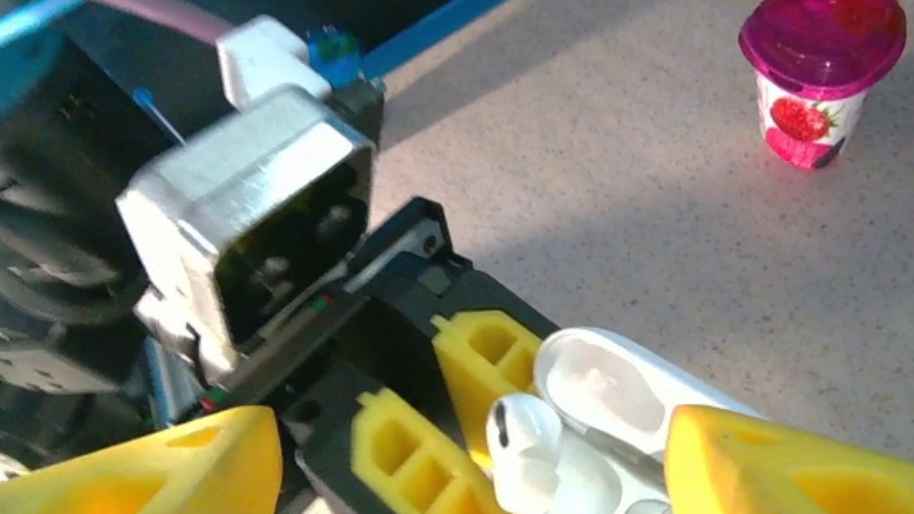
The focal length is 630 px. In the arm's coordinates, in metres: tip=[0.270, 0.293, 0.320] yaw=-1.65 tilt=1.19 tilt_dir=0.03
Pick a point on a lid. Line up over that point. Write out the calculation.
Lid: pixel (830, 40)
Spot straight below the gripper: (526, 511)
Error right in the image: about 0.186 m
Error up in the image: about 0.301 m
Image right, in the arm's axes = (cos(yaw), sin(yaw)) = (cos(-1.65), sin(-1.65)) = (-0.079, -0.997)
Image up, in the arm's axes = (-sin(yaw), cos(yaw)) = (0.997, -0.079)
Move = error right * image right + error up * image up = 0.186 * (-0.079, -0.997) + 0.301 * (0.997, -0.079) = (0.285, -0.209) m
New position = tip + move = (0.270, 0.293) + (0.285, -0.209) = (0.555, 0.084) m
Length of the move = sqrt(0.285^2 + (-0.209)^2) = 0.353 m
Lined up to begin with (within 0.02 m)? 0.353 >= 0.02, so no
